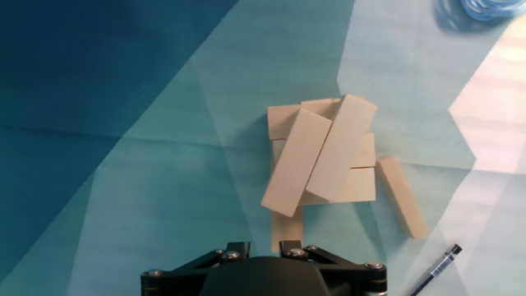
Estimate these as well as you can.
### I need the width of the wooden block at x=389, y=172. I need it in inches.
roughly 0.8 in

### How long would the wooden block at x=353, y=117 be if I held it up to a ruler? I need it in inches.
roughly 2.9 in

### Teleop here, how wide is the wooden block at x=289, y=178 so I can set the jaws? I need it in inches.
roughly 1.0 in

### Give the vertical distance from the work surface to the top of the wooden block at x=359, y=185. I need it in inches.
roughly 2.9 in

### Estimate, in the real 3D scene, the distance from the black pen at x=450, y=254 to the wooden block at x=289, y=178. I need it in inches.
roughly 7.6 in

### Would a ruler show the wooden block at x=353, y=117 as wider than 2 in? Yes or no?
no

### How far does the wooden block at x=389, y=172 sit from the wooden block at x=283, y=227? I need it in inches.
roughly 4.3 in

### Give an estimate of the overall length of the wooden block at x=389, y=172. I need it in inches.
roughly 3.0 in

